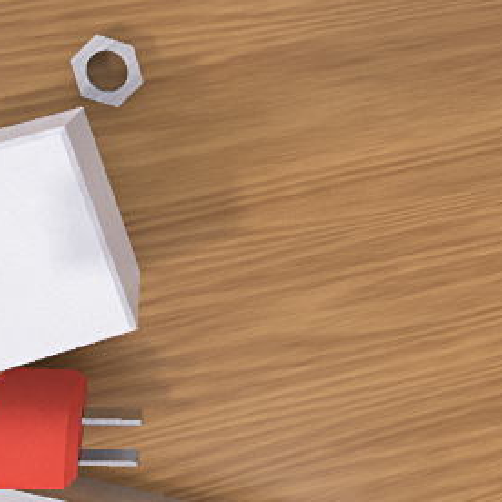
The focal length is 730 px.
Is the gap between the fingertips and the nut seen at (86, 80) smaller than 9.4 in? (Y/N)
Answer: Y
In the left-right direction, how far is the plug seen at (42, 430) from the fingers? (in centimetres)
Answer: Left 5.7 cm
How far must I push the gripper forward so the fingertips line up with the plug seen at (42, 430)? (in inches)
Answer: 2.4 in
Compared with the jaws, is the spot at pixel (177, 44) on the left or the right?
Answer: Left
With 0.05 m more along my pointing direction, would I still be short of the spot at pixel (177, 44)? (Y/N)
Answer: Y
